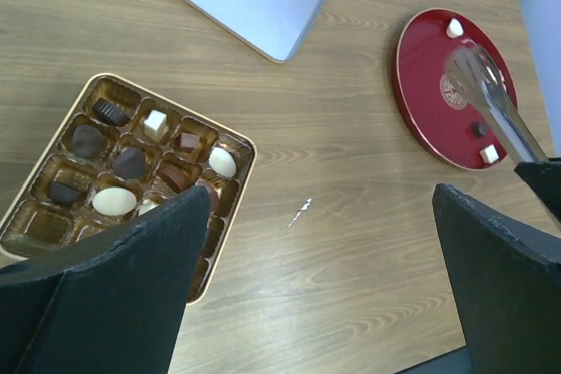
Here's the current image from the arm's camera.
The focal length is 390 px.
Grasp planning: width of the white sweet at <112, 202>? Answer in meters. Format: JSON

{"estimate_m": 0.028}

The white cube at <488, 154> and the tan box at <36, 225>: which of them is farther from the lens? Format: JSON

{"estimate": "white cube"}

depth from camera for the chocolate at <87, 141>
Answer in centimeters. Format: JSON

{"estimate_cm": 38.0}

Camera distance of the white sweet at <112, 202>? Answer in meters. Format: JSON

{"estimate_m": 0.384}

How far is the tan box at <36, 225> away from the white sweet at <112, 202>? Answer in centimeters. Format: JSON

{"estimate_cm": 6.5}

